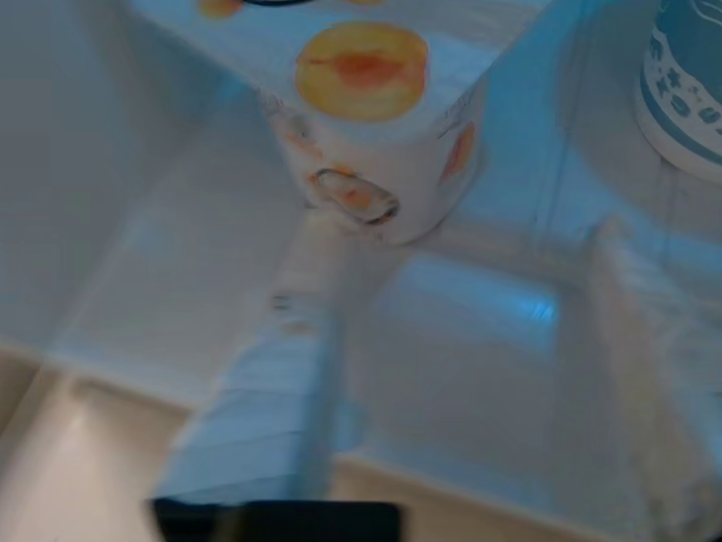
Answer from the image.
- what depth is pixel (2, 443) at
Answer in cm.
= 18.7
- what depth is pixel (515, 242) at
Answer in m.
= 0.171
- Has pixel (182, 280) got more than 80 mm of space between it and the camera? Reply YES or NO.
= YES.
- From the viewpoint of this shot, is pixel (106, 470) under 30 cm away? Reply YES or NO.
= YES.
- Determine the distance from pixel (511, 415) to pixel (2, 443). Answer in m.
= 0.161
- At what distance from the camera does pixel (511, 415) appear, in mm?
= 156
